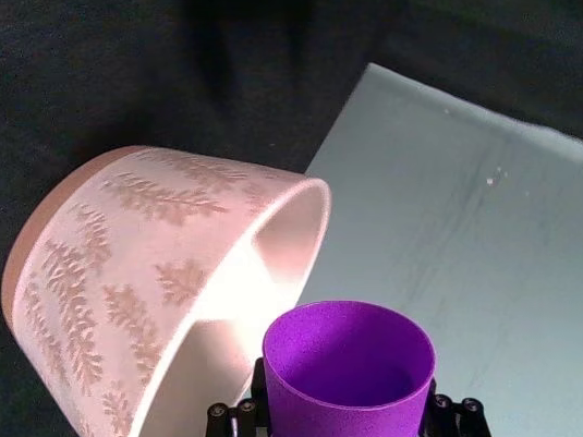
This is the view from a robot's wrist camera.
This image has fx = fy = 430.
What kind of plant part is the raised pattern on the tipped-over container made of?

Leaves

depth of the small purple plastic tumbler at pixel 344,387
Report lengths in centimetres.

16.1

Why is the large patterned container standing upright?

It isn't; it's lying on its side.

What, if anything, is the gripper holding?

The gripper is holding a purple cup.

Is the distance from the camera to the surface at 269,380 smaller than the distance from the camera to the surface at 405,306?

yes

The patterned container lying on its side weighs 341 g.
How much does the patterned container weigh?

341 g

Let me know how far beyond the surface at 152,215 the surface at 465,216 sits along the viewing direction. Report lengths in centimetres.

53.5

